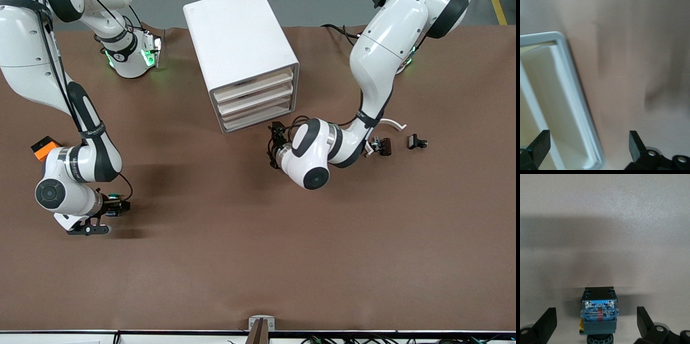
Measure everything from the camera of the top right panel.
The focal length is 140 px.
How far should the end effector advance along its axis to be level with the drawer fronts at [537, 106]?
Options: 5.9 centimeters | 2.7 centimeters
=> 5.9 centimeters
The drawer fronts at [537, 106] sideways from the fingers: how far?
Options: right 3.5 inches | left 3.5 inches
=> left 3.5 inches
